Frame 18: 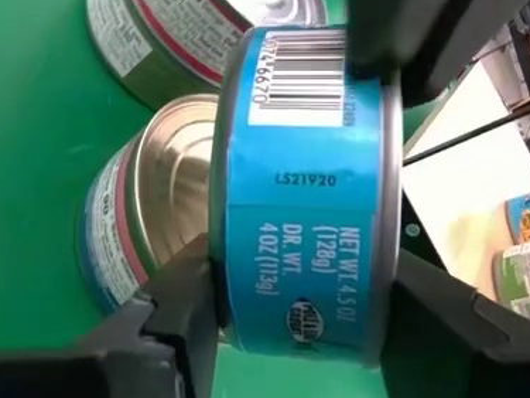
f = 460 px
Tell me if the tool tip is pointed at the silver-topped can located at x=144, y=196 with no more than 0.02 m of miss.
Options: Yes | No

No

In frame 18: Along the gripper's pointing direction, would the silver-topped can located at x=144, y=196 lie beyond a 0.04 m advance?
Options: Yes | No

No

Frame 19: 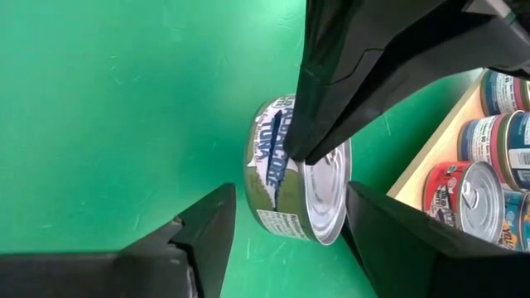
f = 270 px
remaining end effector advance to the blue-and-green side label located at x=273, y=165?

0.012 m.

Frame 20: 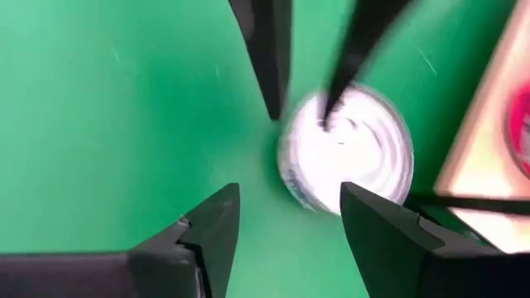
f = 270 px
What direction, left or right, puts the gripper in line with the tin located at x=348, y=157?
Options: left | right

right

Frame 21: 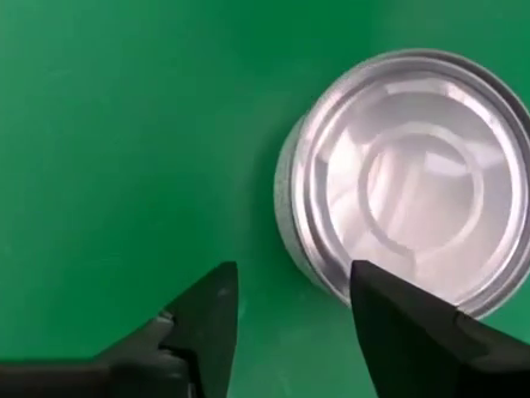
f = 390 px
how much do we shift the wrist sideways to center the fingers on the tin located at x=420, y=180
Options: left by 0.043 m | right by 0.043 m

right by 0.043 m

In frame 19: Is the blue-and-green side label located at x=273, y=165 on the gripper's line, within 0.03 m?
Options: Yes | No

Yes

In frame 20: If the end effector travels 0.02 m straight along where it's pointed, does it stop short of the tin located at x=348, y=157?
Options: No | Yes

Yes

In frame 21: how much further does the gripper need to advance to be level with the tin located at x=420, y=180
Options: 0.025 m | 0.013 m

0.025 m

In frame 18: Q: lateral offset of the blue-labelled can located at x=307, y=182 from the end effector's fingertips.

Right by 0.001 m.

